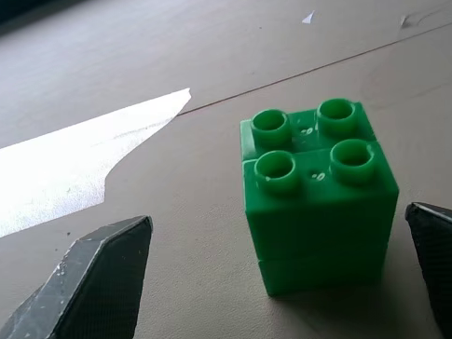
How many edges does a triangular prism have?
Nine edges
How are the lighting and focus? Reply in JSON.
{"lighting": "soft and uneven, brighter at the left", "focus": "slightly soft, but the main object is clear"}
Along whichever side is longest, how long is the green cube @ column 317, row 196? (in centimeters)
4.8
How broad is the green cube @ column 317, row 196? (in centimeters)
3.3
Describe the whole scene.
Green toy building bricks with round studs on top stand on a dull grey-brown surface. Dark gripper fingers reach in from the lower left and right edges. A bright white patch with an uneven edge lies at the left, and a thin dark line crosses the surface behind the bricks.
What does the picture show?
It shows green studded toy bricks on a flat surface between two dark gripper fingers.
